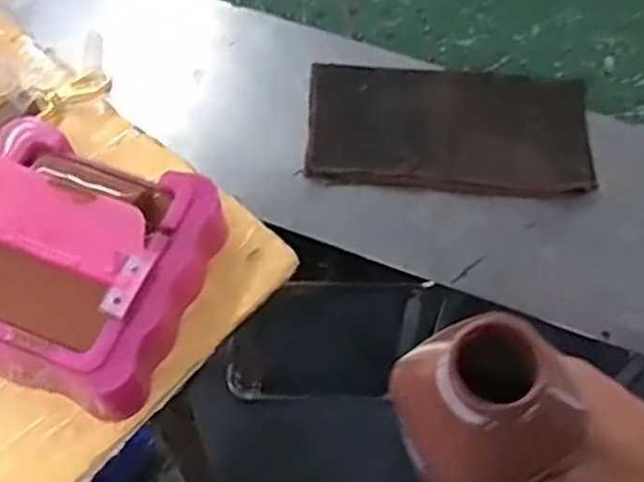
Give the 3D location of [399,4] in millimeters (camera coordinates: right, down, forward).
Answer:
(74, -235, 759)

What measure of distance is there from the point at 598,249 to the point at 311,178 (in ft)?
0.77

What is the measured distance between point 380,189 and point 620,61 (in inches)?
11.43

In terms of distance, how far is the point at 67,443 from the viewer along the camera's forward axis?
298 mm

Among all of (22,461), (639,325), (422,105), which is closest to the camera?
(22,461)

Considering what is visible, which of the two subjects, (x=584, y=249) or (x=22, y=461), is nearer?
(x=22, y=461)

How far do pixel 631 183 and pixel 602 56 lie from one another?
159 mm

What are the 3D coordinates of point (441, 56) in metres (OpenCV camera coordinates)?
(0.113, -0.177, 0.740)

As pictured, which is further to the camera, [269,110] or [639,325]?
[269,110]

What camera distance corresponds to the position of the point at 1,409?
0.30 metres

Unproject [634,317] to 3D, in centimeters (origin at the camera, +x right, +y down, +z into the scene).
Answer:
(23.6, 5.9, 58.6)

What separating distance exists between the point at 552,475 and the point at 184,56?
502mm

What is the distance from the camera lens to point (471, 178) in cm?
63.3

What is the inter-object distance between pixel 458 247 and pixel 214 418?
2.826ft

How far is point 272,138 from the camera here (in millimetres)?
649

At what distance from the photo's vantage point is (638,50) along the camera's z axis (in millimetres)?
744

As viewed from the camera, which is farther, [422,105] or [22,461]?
[422,105]

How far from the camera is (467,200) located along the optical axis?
0.62 meters

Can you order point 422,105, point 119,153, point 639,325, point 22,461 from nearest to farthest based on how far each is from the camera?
point 22,461 → point 119,153 → point 639,325 → point 422,105

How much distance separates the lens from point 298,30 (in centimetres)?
70.4

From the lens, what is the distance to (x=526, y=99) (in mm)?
666

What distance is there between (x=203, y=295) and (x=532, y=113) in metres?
0.42

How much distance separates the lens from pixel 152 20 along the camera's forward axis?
2.317 feet
